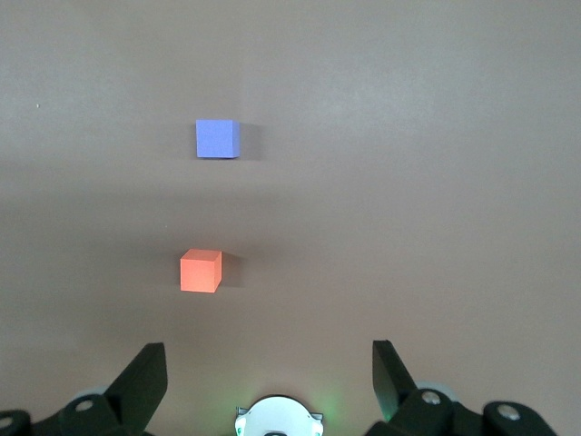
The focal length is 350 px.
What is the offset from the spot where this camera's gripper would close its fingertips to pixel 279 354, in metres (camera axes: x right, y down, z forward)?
(-0.017, 0.217, 0.553)

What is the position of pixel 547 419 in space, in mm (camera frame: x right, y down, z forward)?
(527, 412, 720)

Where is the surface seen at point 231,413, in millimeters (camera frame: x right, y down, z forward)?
(-134, 420, 755)

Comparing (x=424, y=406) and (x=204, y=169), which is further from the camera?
(x=204, y=169)

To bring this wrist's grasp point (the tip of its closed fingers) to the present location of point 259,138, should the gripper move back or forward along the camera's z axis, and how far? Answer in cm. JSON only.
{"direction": "forward", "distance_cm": 45.7}

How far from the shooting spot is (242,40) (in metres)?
0.585

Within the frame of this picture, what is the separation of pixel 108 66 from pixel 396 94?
0.499 m

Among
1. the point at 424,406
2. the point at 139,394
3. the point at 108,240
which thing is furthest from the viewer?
the point at 108,240

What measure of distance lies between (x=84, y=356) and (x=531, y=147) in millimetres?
960

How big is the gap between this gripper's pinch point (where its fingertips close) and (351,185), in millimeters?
497

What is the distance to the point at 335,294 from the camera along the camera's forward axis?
0.681 meters

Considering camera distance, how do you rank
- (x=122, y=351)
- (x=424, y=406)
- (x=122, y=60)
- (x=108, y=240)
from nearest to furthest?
(x=424, y=406) → (x=122, y=60) → (x=108, y=240) → (x=122, y=351)

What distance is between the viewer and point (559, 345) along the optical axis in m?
0.683

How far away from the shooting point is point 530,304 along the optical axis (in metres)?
0.667

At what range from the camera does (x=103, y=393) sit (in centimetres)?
11.5

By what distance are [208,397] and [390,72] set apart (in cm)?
73.5

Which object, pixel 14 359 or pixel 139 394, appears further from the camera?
pixel 14 359

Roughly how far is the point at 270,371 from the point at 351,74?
59.5 centimetres

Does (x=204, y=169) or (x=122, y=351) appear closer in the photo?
(x=204, y=169)

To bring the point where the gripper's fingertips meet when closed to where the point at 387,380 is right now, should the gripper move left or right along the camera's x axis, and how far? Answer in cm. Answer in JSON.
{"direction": "right", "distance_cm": 4.5}

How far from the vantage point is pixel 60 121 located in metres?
0.629

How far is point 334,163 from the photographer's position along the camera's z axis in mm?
624

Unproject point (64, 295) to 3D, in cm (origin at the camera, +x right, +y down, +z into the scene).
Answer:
(-46.4, 15.5, 70.9)

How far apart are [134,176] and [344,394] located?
60.5cm

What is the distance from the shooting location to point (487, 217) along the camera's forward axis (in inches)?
24.93

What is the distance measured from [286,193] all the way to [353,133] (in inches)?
6.20

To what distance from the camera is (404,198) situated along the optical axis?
633 millimetres
